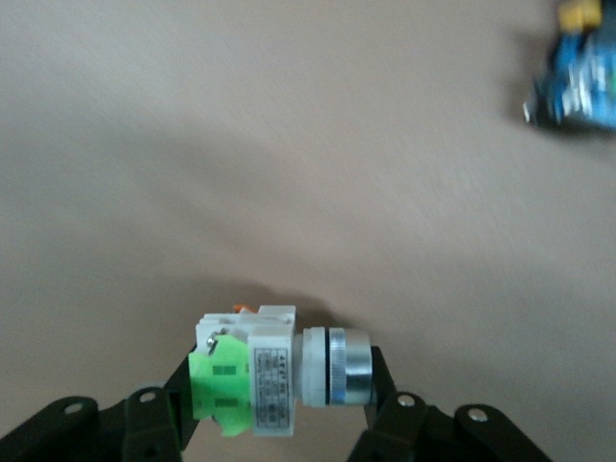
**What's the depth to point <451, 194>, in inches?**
roughly 7 inches

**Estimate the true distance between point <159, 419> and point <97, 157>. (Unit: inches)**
roughly 5 inches

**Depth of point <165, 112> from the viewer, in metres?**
roughly 0.16 metres

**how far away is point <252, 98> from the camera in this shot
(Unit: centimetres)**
roughly 16 centimetres

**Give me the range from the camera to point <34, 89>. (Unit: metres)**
roughly 0.16 metres

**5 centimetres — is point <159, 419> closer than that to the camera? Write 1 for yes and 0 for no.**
0

